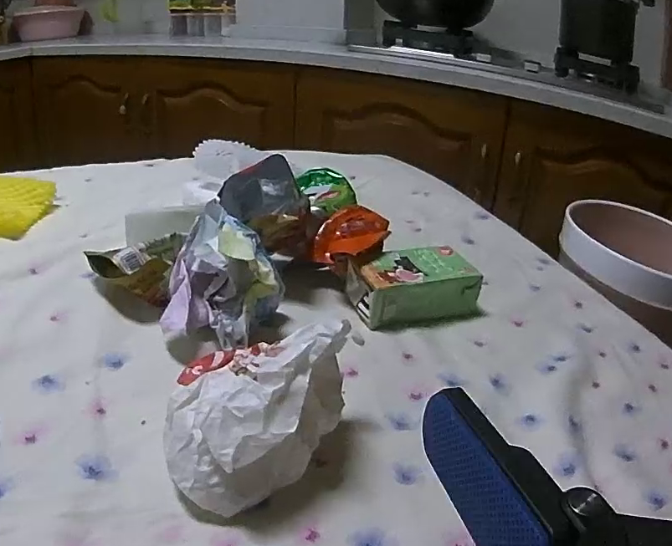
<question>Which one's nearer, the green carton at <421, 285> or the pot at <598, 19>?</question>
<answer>Of the green carton at <421, 285> and the pot at <598, 19>, the one in front from the camera's view is the green carton.</answer>
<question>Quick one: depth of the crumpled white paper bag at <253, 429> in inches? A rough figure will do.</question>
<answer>The depth at the crumpled white paper bag at <253, 429> is 7 in.</answer>
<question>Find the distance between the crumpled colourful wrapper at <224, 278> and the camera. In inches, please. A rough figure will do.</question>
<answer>From the look of it, the crumpled colourful wrapper at <224, 278> is 11 in from the camera.</answer>
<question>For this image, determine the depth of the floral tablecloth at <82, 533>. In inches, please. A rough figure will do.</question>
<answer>From the look of it, the floral tablecloth at <82, 533> is 7 in from the camera.</answer>
